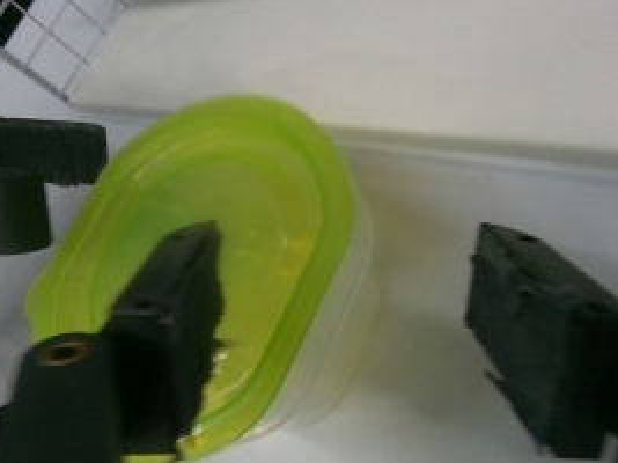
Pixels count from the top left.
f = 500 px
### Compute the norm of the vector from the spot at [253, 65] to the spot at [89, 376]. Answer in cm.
19.9 centimetres

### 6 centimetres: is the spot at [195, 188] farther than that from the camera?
yes

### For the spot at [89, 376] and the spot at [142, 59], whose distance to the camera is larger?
the spot at [142, 59]

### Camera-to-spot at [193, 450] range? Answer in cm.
9.1 centimetres

